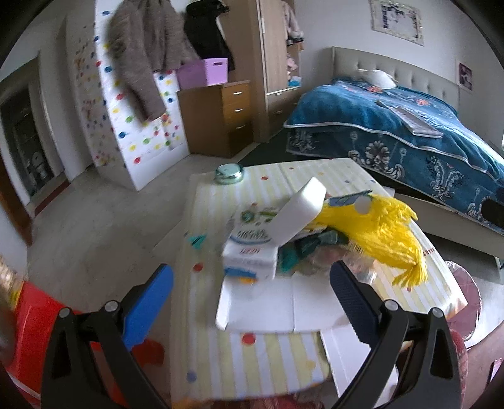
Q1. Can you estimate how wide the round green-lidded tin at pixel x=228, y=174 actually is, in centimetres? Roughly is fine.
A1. 6 cm

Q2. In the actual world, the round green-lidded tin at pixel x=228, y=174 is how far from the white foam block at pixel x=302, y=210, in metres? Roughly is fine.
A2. 0.25 m

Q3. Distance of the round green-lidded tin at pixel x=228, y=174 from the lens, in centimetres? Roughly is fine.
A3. 41 cm

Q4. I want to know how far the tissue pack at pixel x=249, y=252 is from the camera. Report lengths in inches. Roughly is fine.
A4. 8 in

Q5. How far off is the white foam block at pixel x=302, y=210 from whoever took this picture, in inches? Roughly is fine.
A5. 8 in

